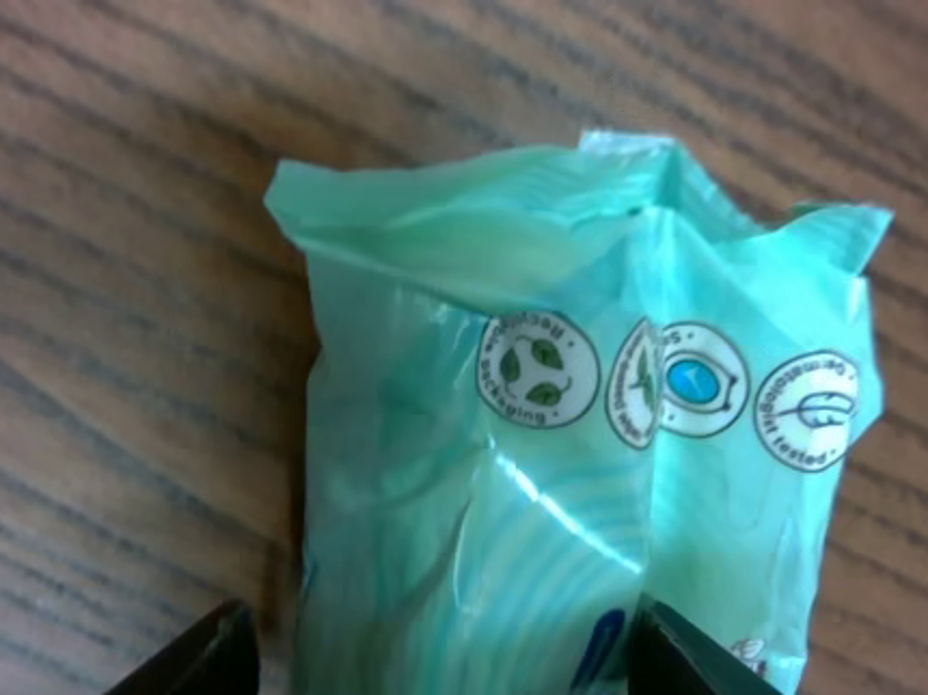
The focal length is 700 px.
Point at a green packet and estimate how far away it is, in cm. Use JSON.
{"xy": [598, 387], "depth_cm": 8.1}
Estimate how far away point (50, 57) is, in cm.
8.7
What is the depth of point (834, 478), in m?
0.098
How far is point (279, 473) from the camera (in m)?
0.100
